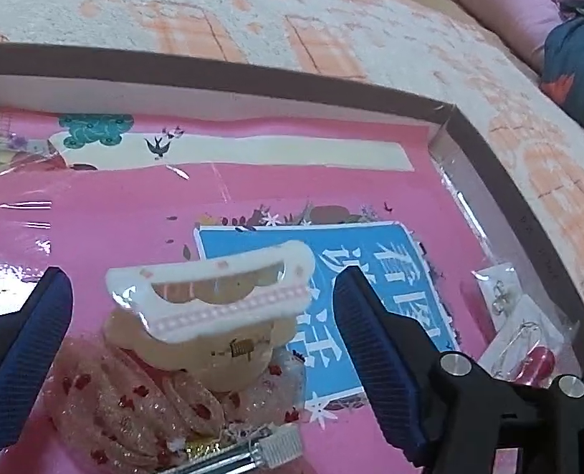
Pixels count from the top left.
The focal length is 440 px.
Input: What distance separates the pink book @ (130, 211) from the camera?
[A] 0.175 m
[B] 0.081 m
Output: [A]
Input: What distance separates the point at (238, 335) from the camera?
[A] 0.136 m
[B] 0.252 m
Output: [A]
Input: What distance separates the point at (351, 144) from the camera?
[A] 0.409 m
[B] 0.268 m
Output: [B]
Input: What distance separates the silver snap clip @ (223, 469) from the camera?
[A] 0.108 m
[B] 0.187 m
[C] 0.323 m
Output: [A]
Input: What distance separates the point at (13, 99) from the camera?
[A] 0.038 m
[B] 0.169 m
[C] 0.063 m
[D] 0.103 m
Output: [B]
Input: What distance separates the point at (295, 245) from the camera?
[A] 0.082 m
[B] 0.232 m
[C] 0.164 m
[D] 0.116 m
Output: [C]
